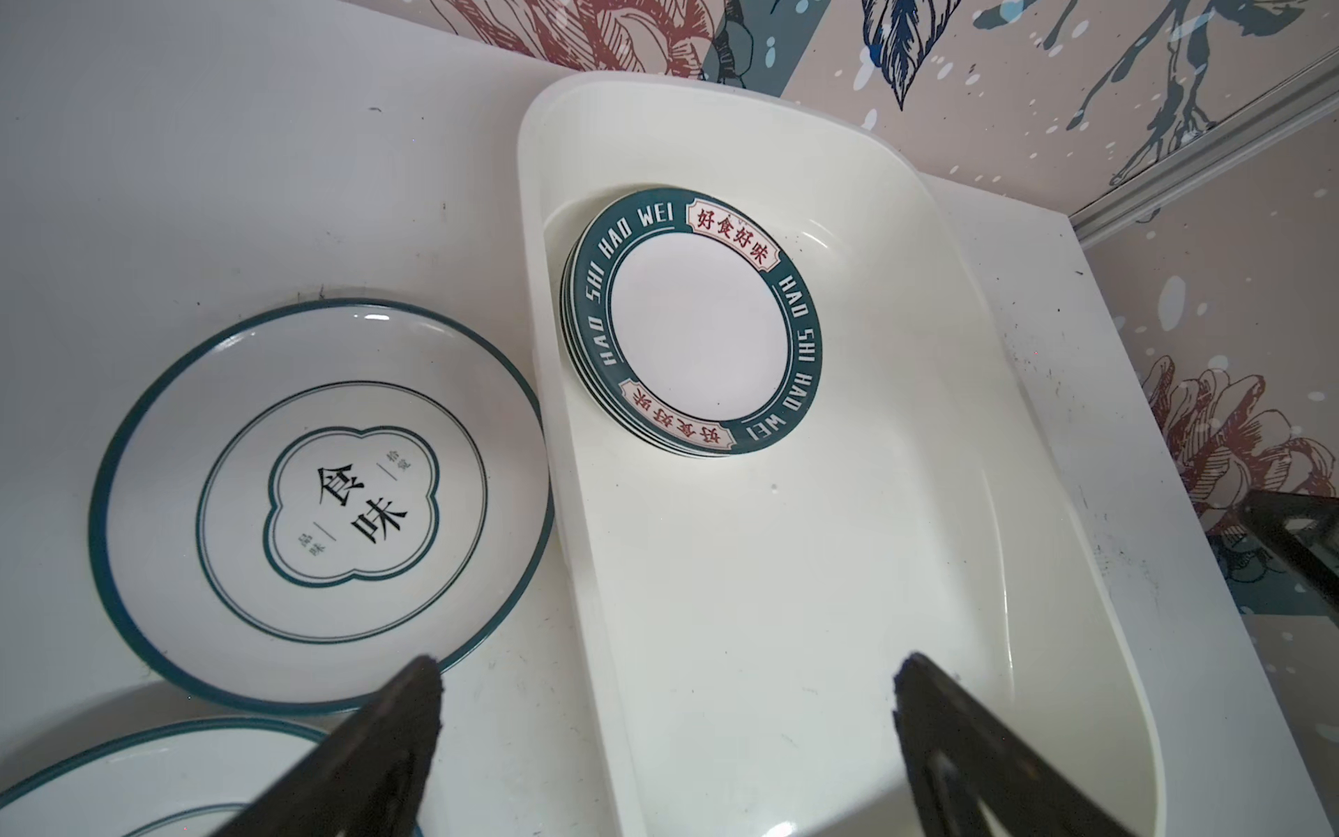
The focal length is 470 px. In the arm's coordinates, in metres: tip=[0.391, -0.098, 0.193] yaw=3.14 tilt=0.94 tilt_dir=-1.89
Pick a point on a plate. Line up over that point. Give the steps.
Plate: pixel (323, 513)
Spot straight below the gripper: (527, 648)
Error right in the picture ≈ -0.102 m
Error up in the picture ≈ 0.058 m
Picture right, in the arm's axes = (cos(yaw), sin(yaw)) = (cos(3.14), sin(3.14)) = (-1.000, 0.002)
Picture up, in the arm's axes = (-sin(yaw), cos(yaw)) = (-0.002, -1.000)
Move = error right * picture right + error up * picture up = -0.102 * (-1.000, 0.002) + 0.058 * (-0.002, -1.000) = (0.102, -0.058) m
Goal = tip + move = (0.391, -0.098) + (0.102, -0.058) = (0.493, -0.156) m
Distance to move = sqrt(0.102^2 + (-0.058)^2) = 0.117 m
Lined up already (within 0.02 m)? 0.117 >= 0.02, so no
